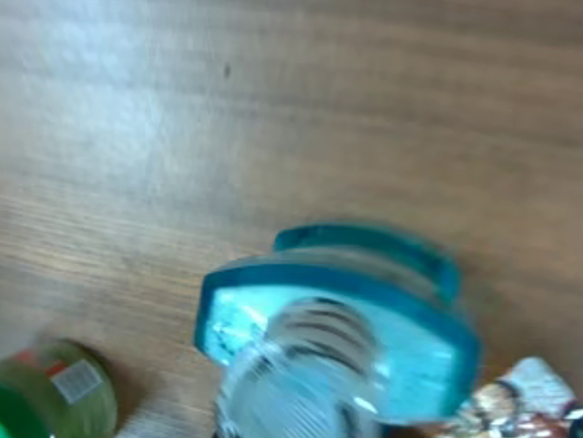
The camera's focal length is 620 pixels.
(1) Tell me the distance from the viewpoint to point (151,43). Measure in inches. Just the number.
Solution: 11.7
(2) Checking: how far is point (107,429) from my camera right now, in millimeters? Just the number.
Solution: 302
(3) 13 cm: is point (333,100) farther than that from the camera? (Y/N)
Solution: Y.
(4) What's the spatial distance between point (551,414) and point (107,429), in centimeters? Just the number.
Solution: 20.3
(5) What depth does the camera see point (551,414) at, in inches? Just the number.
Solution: 10.0
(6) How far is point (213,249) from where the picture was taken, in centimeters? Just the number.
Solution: 30.1
